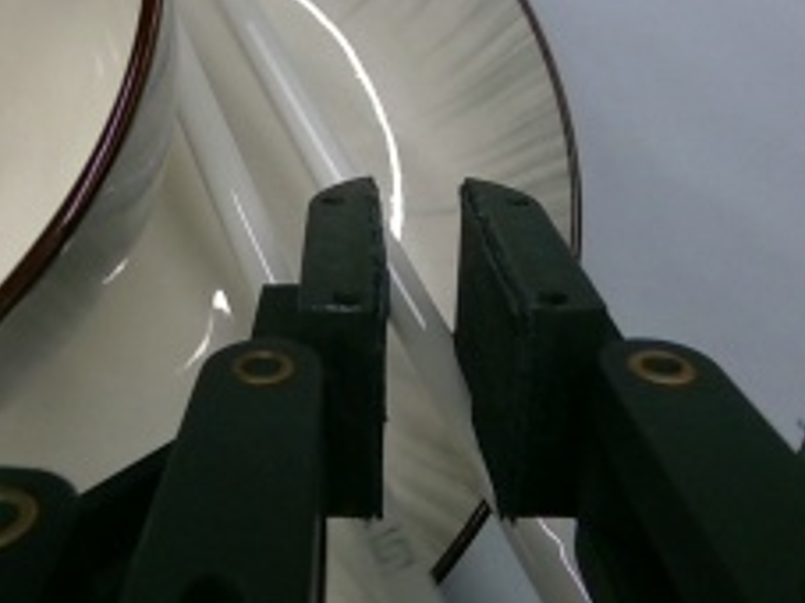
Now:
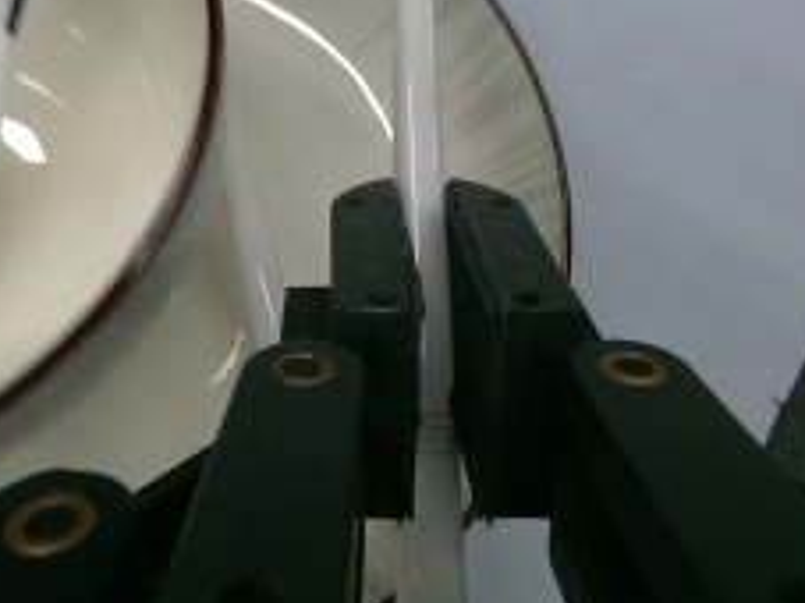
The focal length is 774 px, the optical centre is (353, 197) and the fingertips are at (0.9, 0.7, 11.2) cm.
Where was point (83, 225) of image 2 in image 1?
[26, 201]
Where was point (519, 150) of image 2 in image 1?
[525, 133]
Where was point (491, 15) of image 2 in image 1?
out of view
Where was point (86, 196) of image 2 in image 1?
[27, 166]
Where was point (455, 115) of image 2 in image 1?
[454, 89]
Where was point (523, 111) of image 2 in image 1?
[530, 88]
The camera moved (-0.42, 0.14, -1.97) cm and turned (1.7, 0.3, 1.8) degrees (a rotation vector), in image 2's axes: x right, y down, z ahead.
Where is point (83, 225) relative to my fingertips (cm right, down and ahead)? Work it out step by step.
Same point in image 1: (26, 201)
Lens distortion: small
Corrected for the turn = (26, 201) rotated by (-1.7, -0.3, -1.8) degrees = (22, 234)
Disparity in x = 22 − 83 = -61 px
Pixels from centre = 22 − 353 = -331 px
Depth = (focal length × move right − pixels from centre × move ahead) / disparity = (774 × (-0.42) − (-331) × (-1.97)) / (-61) = (-325.08 − 652.07) / (-61) = -977.15 / (-61) = 16.0 cm
Right of the camera = (x − centre x) × depth / focal length = (83 − 353) × 16.0 / 774 = -5.6 cm
Down from the camera = (y − centre y) × depth / focal length = (225 − 197) × 16.0 / 774 = 0.6 cm
Offset = (right, down, depth) − fingertips = (-5.6, 0.6, 16.0) − (0.9, 0.7, 11.2) = (-6.5, -0.1, 4.8) cm
Is that point where the fingertips would close? no
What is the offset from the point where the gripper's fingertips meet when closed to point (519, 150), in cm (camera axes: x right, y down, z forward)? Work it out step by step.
Same point in image 1: (525, 133)
Lens distortion: small
Corrected for the turn = (525, 133) rotated by (-1.7, -0.3, -1.8) degrees = (519, 151)
Disparity in y = 151 − 150 = 1 px, too small to triangulate
Estimated depth ≈ 15.3 cm
Right of the camera = (x − centre x) × depth / focal length = (519 − 353) × 15.3 / 774 = 3.3 cm
Down from the camera = (y − centre y) × depth / focal length = (150 − 197) × 15.3 / 774 = -0.9 cm
Offset = (right, down, depth) − fingertips = (3.3, -0.9, 15.3) − (0.9, 0.7, 11.2) = (2.4, -1.6, 4.1) cm
Is that point where the fingertips would close? no
